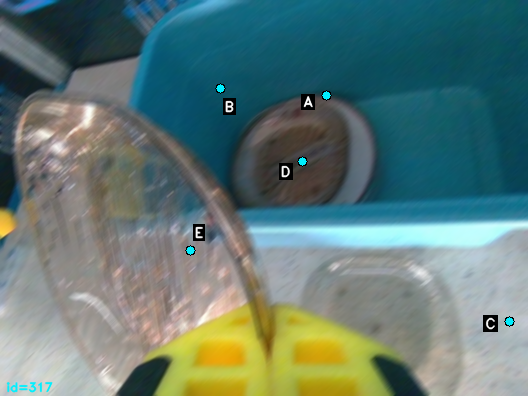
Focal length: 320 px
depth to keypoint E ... 0.134 meters
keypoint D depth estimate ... 0.379 meters
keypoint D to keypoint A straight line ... 0.089 meters
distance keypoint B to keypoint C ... 0.366 meters
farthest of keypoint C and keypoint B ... keypoint B
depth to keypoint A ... 0.393 meters
